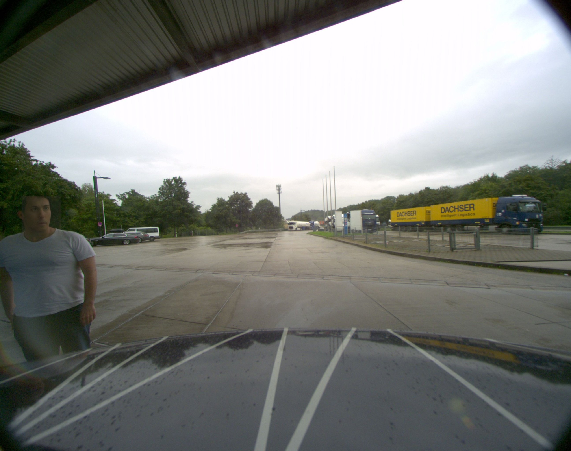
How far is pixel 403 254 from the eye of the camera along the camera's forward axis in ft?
31.5

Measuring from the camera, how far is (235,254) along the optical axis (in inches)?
473

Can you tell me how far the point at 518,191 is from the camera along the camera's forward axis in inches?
1343

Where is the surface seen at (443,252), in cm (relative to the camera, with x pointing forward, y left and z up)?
(931, -727, -113)

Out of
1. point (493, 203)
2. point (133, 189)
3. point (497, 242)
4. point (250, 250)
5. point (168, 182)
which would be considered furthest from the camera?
point (133, 189)

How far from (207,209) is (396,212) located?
159 feet

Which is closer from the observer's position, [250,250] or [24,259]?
[24,259]

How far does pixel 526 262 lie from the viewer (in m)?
6.81

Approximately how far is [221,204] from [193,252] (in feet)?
144

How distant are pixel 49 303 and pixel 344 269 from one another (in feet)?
23.3

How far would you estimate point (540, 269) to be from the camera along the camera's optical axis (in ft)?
19.6

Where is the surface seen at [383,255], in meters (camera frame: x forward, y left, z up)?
(10.15, -4.88, -1.43)

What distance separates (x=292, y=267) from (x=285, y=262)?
47.0 inches

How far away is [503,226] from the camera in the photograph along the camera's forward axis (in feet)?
69.6

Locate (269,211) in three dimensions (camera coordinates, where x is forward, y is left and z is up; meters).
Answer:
(63.81, 5.35, 5.25)

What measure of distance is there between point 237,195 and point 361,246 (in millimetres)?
52187

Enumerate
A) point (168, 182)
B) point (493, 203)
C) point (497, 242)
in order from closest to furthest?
point (497, 242)
point (493, 203)
point (168, 182)

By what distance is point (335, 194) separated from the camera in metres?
29.0

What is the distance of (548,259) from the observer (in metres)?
7.16

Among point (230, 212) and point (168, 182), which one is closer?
point (168, 182)

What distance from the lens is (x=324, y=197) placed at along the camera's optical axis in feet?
120

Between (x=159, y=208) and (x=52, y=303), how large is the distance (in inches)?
1801

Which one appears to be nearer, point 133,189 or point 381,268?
point 381,268
